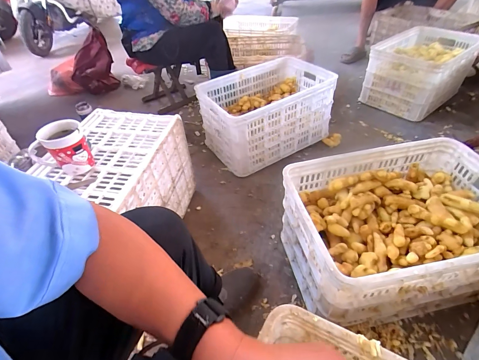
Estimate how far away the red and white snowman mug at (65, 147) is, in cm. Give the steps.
Edges: (28, 149), (91, 149)
True size ~ 15.2 cm
Size in the image = 91 - 28 = 63 px
Focal length ~ 270 px
Distance = focal length * true size / size in the image = 270 * 15.2 / 63 = 65.1 cm
